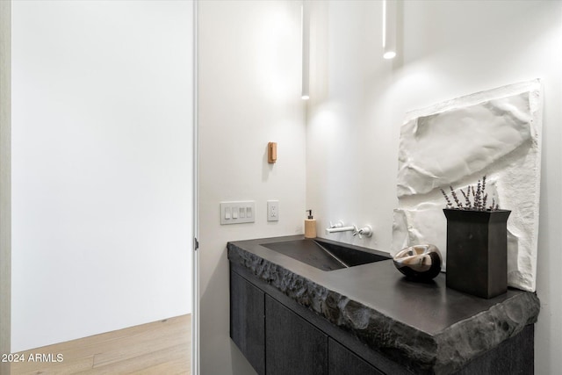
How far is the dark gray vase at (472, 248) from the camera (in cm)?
75.1
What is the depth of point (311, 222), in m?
1.704
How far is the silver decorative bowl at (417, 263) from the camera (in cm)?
85.6
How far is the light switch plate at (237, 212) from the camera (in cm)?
160.3
